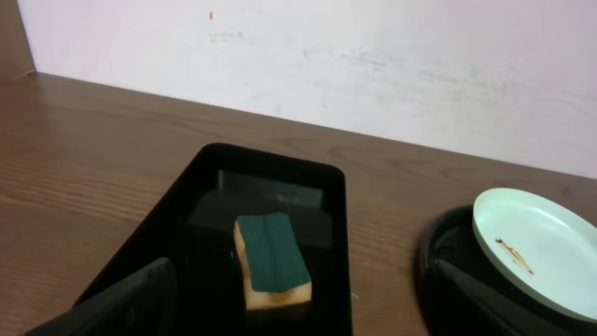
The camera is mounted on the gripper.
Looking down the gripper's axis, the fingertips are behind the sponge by 5 inches.
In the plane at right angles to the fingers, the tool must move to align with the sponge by 1 inch to the left and 5 inches down.
